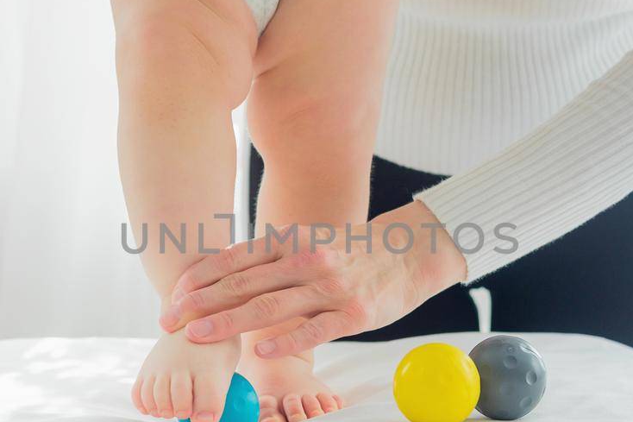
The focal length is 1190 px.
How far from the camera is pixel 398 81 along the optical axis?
4.87 feet

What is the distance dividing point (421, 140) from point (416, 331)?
247 mm

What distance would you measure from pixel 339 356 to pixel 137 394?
340 mm

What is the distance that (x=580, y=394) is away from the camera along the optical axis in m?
1.02

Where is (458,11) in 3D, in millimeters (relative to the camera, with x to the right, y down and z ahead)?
(165, -232, 1392)

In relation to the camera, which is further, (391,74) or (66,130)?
(66,130)

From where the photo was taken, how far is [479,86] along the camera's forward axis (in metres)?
1.45

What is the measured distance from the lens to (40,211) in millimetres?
2073

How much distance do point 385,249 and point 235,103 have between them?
0.20 m

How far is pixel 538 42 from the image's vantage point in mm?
1415

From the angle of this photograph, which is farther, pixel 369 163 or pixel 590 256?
pixel 590 256

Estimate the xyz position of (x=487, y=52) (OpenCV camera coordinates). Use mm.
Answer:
(206, -191, 1437)

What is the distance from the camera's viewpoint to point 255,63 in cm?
115

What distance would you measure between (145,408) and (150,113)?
0.24m

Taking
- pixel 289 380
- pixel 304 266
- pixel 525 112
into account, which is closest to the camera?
pixel 304 266

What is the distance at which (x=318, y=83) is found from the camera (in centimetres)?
111

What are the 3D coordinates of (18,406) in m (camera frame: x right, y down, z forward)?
(-0.25, 0.17, 1.00)

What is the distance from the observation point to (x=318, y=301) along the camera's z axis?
92 centimetres

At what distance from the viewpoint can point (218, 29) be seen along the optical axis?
1062 millimetres

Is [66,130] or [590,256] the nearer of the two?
[590,256]

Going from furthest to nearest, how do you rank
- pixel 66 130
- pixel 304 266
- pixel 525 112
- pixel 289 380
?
pixel 66 130 > pixel 525 112 > pixel 289 380 > pixel 304 266

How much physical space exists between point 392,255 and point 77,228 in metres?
1.22

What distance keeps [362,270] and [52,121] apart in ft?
4.04
